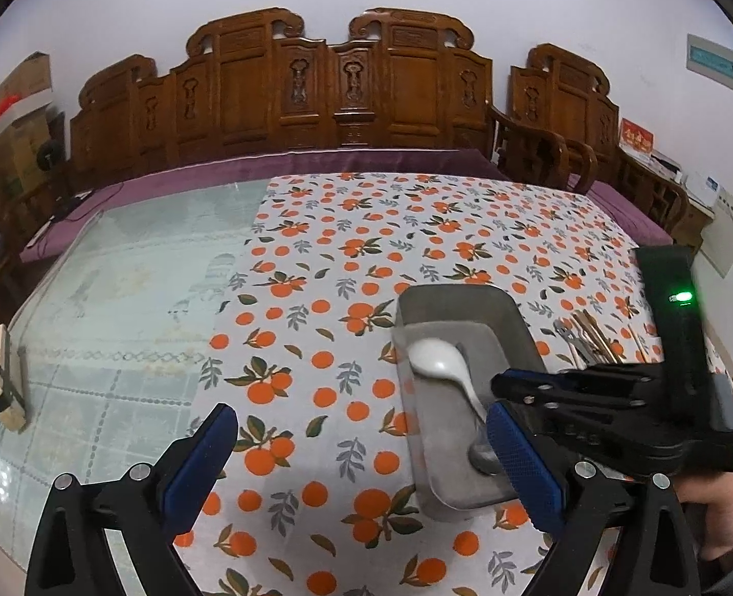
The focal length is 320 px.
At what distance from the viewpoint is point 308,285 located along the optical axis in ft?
1.259

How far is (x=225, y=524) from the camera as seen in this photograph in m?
0.180

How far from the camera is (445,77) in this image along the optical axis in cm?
106.2

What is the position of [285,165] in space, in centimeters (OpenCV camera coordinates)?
(-28.7, -48.0, 103.5)

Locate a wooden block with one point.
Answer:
(3, 378)

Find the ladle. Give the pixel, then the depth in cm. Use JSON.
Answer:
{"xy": [436, 357], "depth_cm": 27.8}

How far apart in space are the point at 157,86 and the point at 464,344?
5.236 ft

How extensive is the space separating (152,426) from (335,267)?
294 mm

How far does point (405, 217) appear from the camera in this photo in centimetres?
51.9

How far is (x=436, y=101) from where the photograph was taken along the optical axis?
43.87 inches

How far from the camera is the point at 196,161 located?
115.1 cm

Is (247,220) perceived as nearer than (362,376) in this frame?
No

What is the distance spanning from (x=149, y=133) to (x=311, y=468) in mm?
1557

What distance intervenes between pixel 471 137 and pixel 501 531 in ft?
4.537

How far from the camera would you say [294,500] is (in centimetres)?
20.2

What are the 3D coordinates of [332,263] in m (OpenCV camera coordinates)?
(-0.045, -0.045, 0.417)

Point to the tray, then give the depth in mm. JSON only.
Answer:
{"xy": [456, 296], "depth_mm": 319}

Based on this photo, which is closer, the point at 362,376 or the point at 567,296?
the point at 362,376

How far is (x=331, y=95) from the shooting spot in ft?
3.569

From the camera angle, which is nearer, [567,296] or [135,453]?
[135,453]
